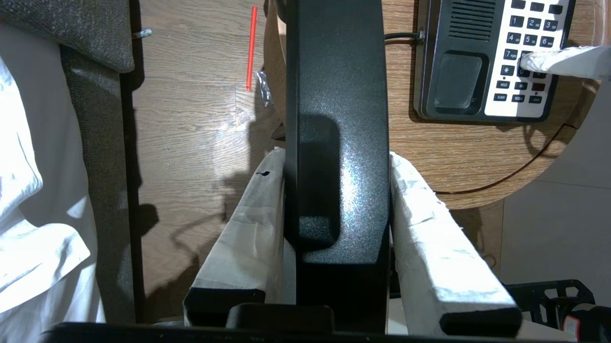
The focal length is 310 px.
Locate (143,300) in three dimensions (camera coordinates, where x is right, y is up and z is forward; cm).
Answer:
(-45.4, -35.0, 84.6)

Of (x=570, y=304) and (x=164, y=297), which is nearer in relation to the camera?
(x=570, y=304)

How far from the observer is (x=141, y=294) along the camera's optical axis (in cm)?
84.0

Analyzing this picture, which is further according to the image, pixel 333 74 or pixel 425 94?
pixel 425 94

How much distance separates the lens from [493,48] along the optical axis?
0.296m

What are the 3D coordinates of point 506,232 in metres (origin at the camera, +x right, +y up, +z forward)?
(0.666, -0.194, 1.026)

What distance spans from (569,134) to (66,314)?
28.41 inches

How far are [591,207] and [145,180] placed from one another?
1166mm

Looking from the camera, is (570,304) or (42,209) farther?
(570,304)

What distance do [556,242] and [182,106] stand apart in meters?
1.110

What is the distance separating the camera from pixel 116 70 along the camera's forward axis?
62.2 cm

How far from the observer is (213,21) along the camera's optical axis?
0.808 m

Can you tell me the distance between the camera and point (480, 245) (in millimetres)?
1024

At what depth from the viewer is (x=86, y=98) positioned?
20.89 inches

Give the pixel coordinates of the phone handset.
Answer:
(337, 119)

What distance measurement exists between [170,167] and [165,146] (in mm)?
59

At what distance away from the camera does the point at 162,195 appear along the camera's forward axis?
2.721 feet

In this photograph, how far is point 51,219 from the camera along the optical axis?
1.323 ft
